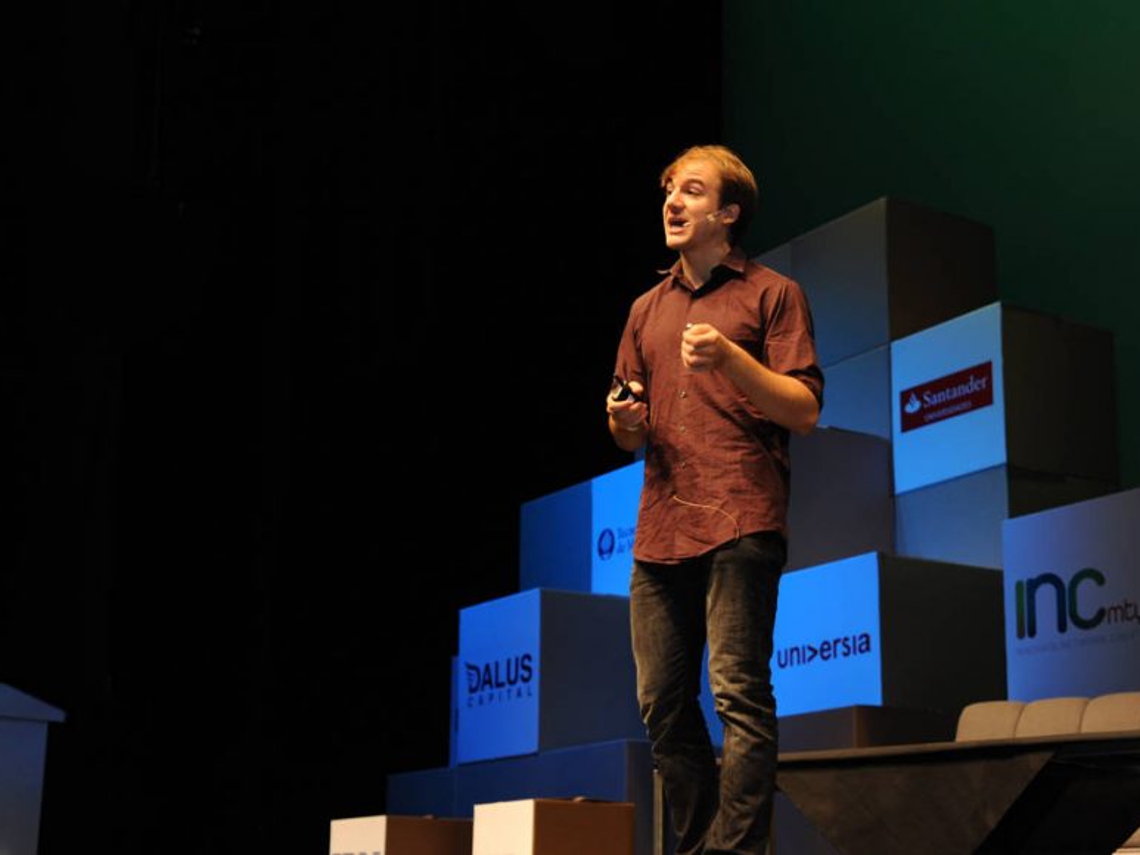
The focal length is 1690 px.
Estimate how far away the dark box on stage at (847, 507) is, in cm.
416.4
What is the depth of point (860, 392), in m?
4.309
